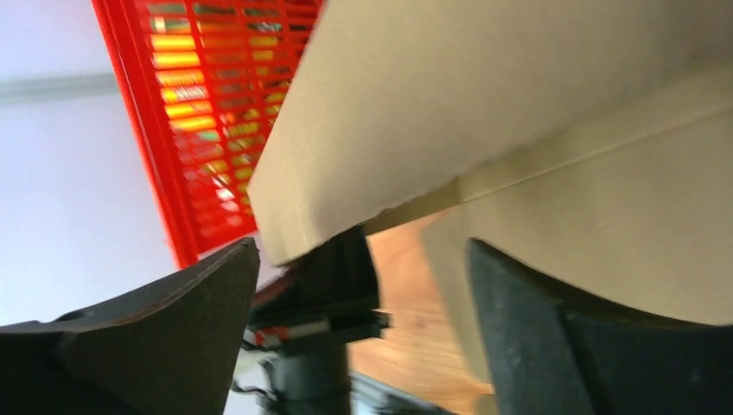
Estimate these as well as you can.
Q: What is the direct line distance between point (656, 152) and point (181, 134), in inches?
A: 14.9 inches
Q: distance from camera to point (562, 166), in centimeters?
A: 24.6 centimeters
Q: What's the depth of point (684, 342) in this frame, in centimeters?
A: 4.8 centimeters
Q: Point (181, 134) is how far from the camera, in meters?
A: 0.363 meters
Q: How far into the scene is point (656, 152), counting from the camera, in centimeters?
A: 19.8 centimeters
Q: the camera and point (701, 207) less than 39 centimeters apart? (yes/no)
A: yes
